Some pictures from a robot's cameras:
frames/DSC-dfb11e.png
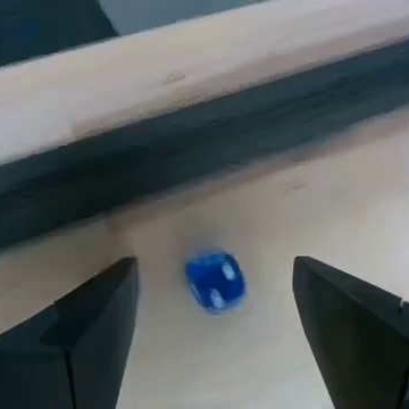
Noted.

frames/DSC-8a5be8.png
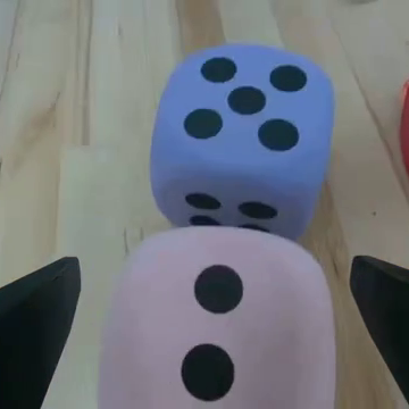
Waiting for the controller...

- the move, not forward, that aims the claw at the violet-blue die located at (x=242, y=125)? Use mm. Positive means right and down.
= 14, -34
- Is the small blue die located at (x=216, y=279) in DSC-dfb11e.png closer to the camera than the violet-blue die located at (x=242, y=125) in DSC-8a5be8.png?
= Yes.
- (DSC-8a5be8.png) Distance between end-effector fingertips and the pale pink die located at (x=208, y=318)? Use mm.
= 25
